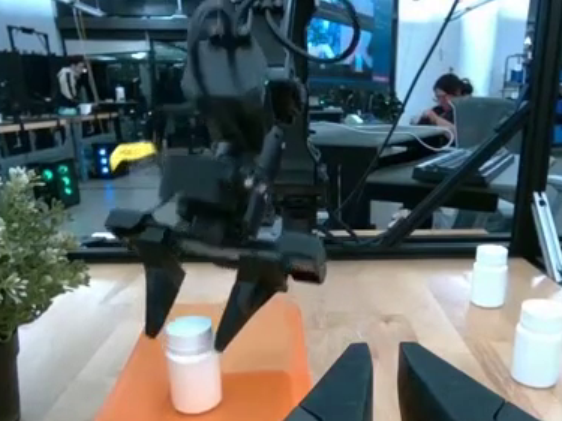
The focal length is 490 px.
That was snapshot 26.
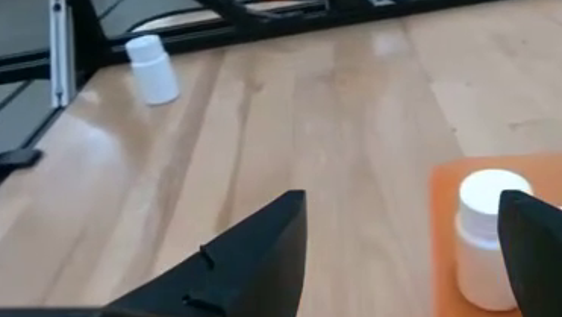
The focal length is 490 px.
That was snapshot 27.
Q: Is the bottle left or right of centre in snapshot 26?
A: left
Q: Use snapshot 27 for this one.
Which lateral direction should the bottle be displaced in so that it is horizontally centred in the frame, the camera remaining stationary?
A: right
